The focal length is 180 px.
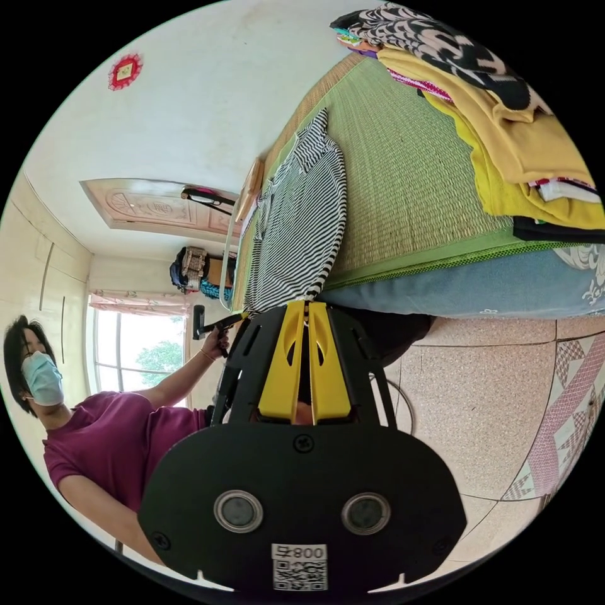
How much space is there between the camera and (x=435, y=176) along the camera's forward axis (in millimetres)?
132

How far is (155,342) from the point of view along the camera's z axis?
270.7 cm

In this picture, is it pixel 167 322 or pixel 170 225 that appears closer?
pixel 170 225

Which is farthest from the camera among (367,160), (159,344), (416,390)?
(159,344)

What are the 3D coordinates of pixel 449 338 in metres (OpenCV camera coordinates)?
(0.553, 0.120, 0.531)

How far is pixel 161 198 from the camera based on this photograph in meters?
1.247

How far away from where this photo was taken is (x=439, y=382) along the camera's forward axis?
53.7cm

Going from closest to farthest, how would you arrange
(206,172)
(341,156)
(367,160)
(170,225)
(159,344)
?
(367,160) < (341,156) < (206,172) < (170,225) < (159,344)

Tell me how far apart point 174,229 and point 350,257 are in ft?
8.774

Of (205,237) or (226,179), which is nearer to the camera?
(226,179)

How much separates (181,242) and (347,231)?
2.820m

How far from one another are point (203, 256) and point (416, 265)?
2.855 metres

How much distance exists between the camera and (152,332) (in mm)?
2677

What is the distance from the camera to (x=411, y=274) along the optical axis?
168 mm

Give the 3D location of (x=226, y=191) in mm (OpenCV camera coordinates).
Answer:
(-712, -1048, 1316)

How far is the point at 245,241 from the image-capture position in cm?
108.5

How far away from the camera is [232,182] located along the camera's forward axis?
3.964ft

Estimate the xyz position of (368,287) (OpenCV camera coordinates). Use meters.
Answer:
(0.085, -0.025, 0.227)

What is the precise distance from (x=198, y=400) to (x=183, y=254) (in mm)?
2778

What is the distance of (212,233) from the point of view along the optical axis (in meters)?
2.175

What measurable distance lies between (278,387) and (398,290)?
0.609 ft

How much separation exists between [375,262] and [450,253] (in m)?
0.091

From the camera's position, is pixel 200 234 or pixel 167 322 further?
pixel 167 322
